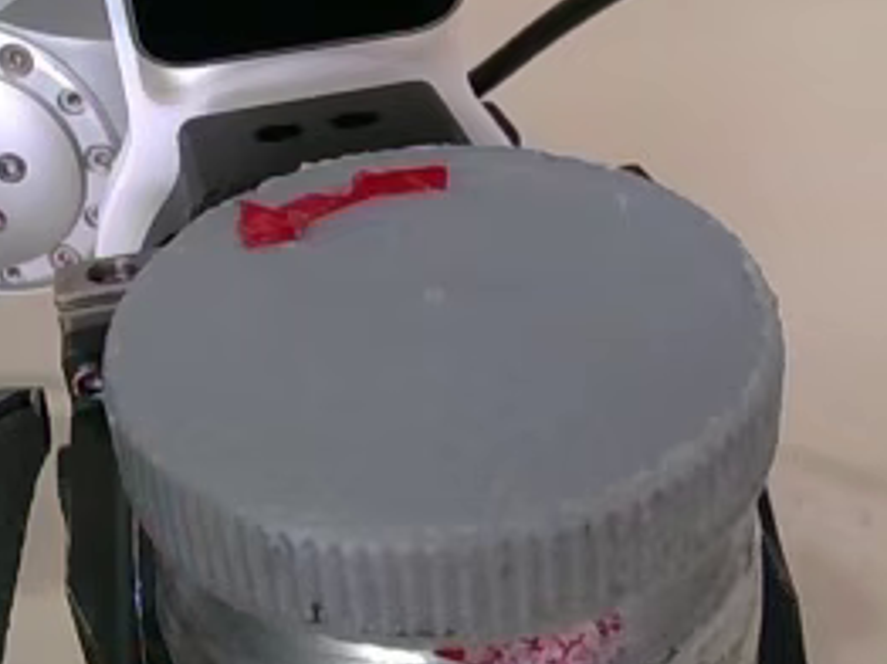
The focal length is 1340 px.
**How far should the jaws open to grab the grey lid? [cm] Return JSON.**
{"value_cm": 4.2}

**Estimate the camera's range to the grey lid. [cm] Return JSON.**
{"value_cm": 8.0}

